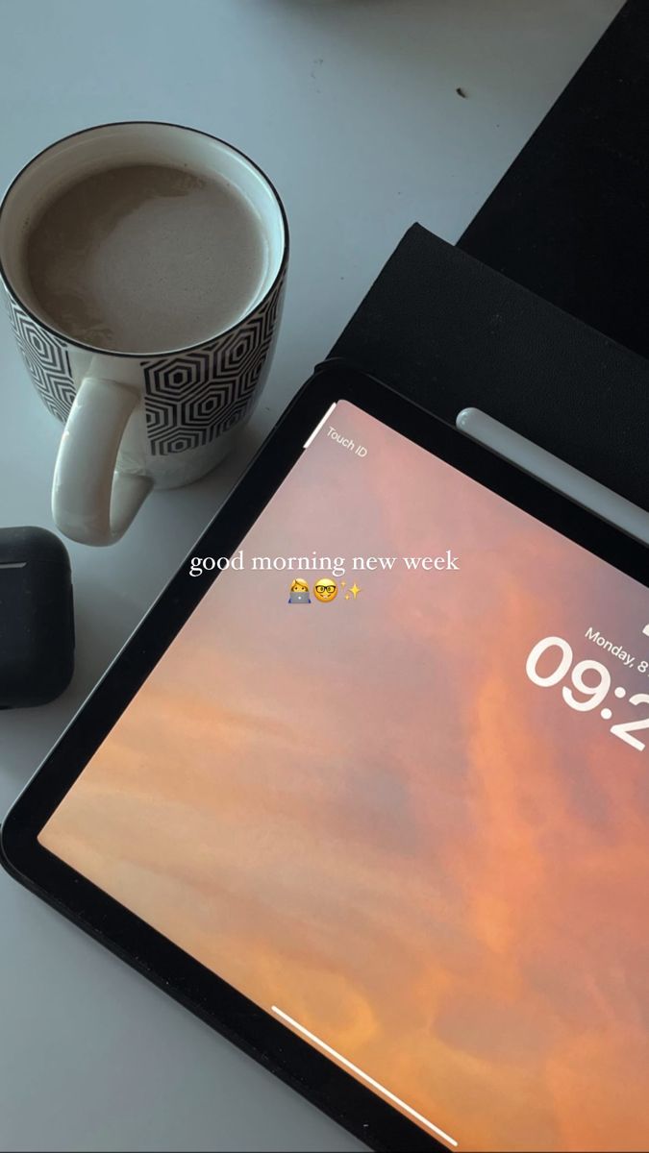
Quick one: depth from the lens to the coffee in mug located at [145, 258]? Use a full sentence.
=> The coffee in mug located at [145, 258] is at a depth of 19.3 in.
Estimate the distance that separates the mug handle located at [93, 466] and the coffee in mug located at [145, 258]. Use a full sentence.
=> The segment joining the mug handle located at [93, 466] and the coffee in mug located at [145, 258] has a length of 2.9 in.
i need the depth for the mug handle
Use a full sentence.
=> Looking through the camera, the mug handle is about 18.2 in away.
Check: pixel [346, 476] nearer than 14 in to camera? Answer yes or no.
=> No
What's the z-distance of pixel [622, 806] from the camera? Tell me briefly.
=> From the lens, pixel [622, 806] is about 19.2 in away.
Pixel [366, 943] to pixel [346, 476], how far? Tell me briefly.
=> From pixel [366, 943] to pixel [346, 476] it is 5.9 in.
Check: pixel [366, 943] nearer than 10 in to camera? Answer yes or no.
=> No
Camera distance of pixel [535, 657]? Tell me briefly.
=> From the lens, pixel [535, 657] is about 19.6 in away.
